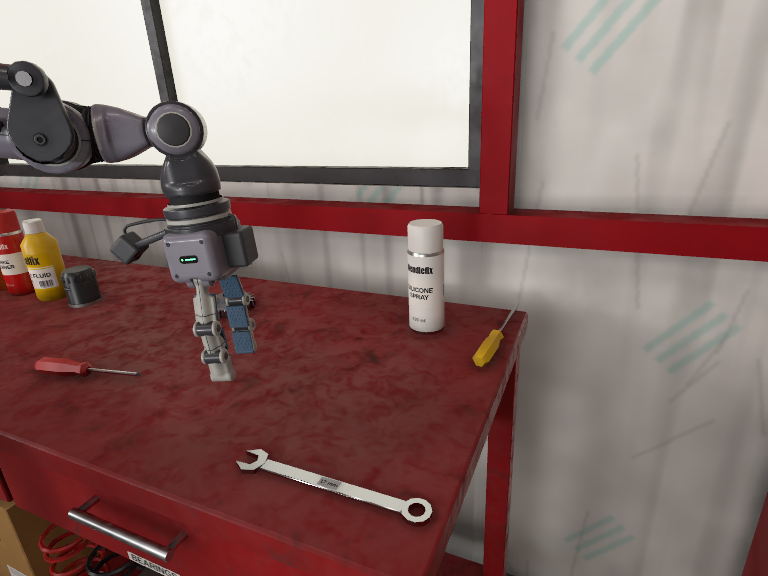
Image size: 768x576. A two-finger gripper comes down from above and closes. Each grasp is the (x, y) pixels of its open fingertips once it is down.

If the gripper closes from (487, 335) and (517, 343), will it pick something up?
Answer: No

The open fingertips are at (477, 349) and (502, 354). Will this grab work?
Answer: Yes

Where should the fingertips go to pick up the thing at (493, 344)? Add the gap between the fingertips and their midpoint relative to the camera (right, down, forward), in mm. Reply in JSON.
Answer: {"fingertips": [[473, 345], [503, 366]], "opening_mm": 82, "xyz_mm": [173, 112, 801]}

